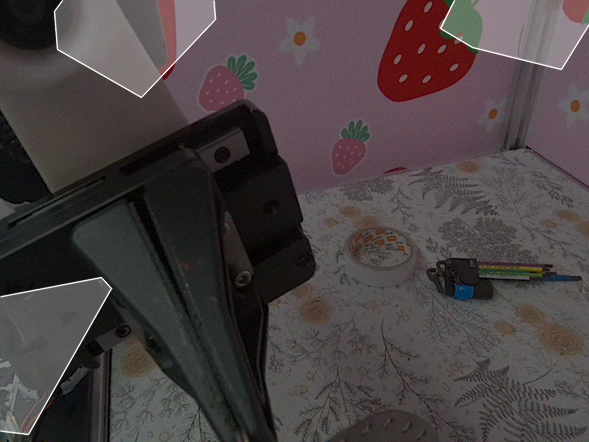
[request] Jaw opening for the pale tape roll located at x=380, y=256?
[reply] Roughly 3.6 inches
